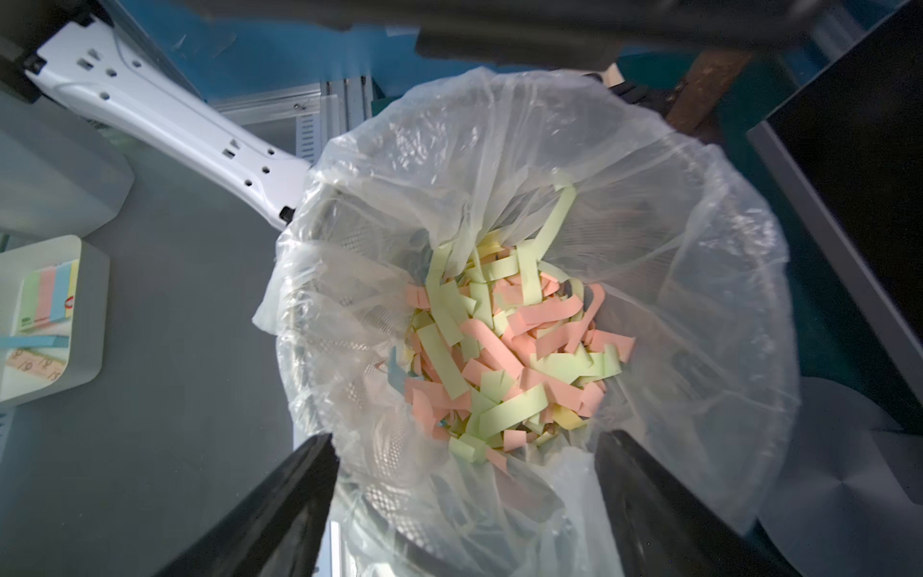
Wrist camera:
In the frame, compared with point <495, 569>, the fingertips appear higher.
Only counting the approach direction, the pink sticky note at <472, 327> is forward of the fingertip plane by 20 cm.
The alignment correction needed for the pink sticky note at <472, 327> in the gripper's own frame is 1 cm right and 10 cm down.
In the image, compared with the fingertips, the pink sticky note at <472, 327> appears higher.
